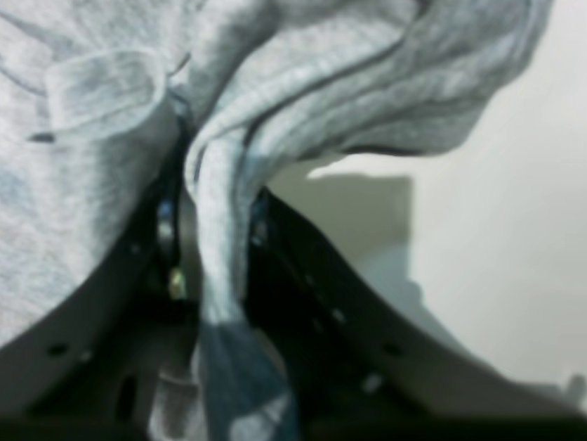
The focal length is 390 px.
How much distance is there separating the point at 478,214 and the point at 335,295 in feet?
0.254

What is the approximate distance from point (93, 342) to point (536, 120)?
0.129 metres

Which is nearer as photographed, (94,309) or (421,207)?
(94,309)

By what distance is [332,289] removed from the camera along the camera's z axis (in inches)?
2.89

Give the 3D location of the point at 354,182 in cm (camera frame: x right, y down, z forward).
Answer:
(1.9, -1.2, 12.7)

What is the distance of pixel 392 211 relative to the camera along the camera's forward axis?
12.9 centimetres

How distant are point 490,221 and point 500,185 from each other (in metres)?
0.012

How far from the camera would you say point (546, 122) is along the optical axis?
0.120 m

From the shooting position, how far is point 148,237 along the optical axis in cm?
8.3

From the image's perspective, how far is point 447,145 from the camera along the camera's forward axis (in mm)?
122

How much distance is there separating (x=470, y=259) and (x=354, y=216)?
40 mm

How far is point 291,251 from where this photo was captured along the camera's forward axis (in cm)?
8.2

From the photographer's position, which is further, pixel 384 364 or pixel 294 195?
pixel 294 195

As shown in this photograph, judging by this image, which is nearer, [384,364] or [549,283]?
[384,364]

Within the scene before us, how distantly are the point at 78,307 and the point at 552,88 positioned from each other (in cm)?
13.4

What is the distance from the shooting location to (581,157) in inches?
4.85

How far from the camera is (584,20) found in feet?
0.368

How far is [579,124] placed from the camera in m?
0.120

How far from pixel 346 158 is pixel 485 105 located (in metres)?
0.042

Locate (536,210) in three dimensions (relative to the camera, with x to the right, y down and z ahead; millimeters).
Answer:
(74, -3, 128)

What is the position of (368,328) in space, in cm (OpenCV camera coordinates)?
(1.2, 1.8, 6.5)
